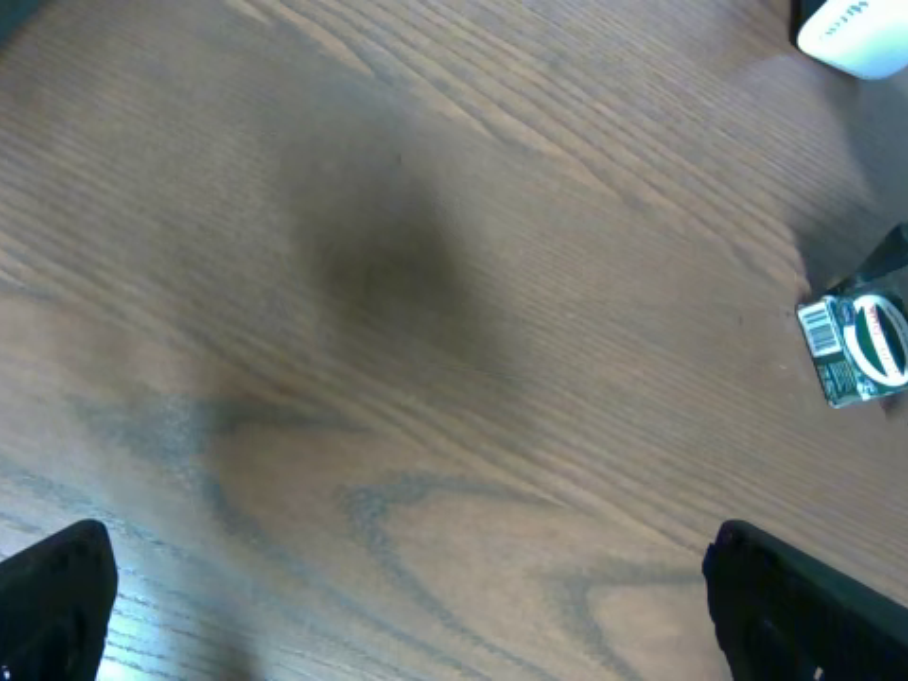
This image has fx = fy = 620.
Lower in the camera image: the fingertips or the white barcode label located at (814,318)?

the fingertips

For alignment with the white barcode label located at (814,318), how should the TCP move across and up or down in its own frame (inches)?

right by 9.8 inches and down by 3.1 inches

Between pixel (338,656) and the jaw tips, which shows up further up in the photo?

the jaw tips

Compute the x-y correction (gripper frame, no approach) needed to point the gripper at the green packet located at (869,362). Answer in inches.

right by 10.7 inches and down by 3.8 inches

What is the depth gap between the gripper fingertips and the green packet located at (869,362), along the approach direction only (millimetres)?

245 millimetres

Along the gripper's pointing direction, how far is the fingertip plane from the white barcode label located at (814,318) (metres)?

0.270 metres

